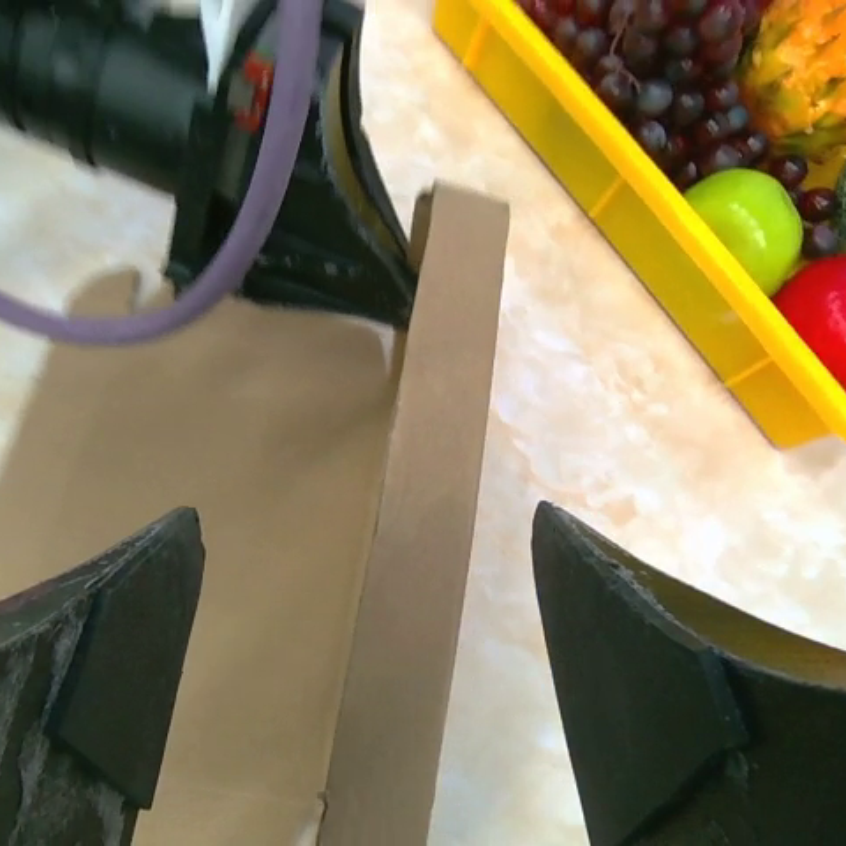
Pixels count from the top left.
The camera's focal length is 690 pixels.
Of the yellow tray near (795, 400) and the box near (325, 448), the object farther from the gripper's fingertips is the yellow tray.
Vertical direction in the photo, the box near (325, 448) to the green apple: up.
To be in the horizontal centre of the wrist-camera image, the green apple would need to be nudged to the left.
